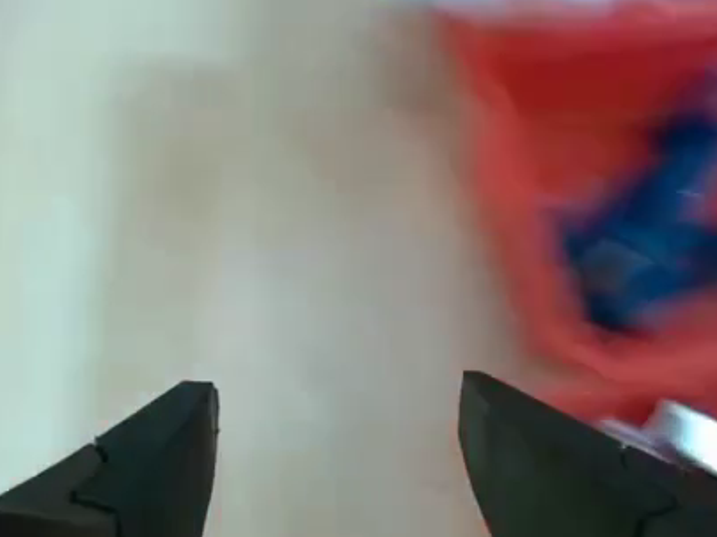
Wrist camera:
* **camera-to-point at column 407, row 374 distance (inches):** 8
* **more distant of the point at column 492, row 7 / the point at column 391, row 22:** point at column 391, row 22
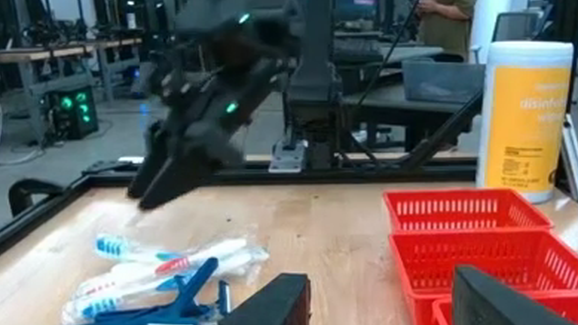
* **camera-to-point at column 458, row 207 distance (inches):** 21
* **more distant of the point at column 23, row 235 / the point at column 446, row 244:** point at column 23, row 235
